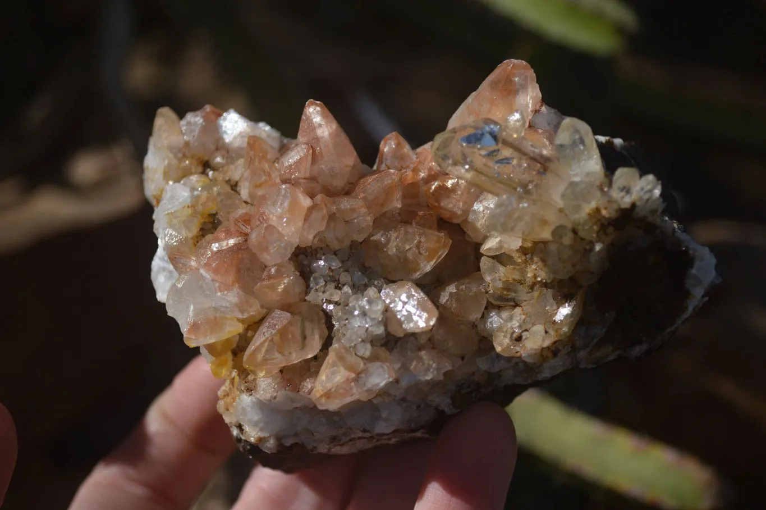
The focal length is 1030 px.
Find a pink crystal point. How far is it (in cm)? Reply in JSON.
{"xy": [501, 95], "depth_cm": 18.5}
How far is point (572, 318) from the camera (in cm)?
17.9
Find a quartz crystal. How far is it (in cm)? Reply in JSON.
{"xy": [404, 267], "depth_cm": 18.4}
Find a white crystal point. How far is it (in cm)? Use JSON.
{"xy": [163, 155], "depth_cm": 20.3}
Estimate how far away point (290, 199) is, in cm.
17.7
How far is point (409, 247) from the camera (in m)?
0.183
